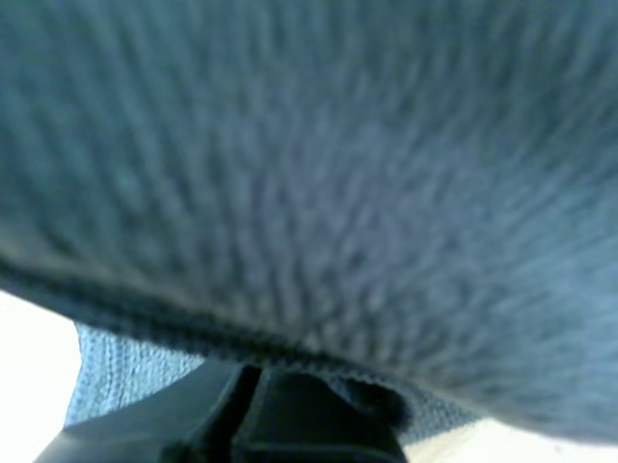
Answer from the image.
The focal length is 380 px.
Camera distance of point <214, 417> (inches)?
Maybe 2.4 inches.
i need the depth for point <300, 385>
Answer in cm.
Somewhere near 7.5 centimetres.
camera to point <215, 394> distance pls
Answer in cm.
Around 6.9 centimetres.
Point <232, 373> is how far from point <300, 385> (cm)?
I get 1.5 centimetres.
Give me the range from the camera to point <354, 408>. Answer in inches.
Roughly 2.5 inches.
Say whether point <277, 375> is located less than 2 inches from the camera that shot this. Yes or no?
no
